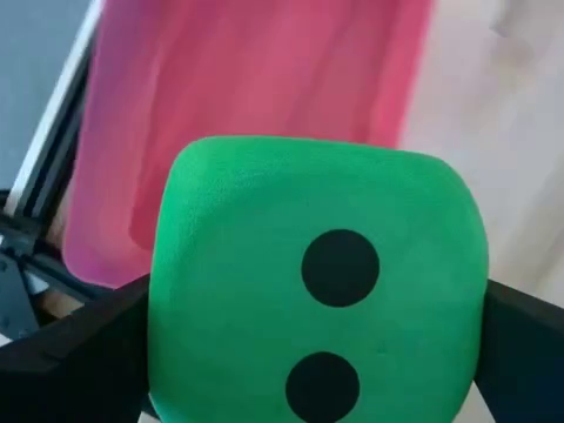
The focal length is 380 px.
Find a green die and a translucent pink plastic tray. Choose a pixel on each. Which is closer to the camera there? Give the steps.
Green die: pixel (317, 287), depth ≈ 8.0 cm
Translucent pink plastic tray: pixel (291, 68), depth ≈ 27.9 cm
Depths: 8.0 < 27.9
Answer: green die
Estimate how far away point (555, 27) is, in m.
0.259
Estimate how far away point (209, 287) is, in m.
0.078
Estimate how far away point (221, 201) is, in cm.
7.7
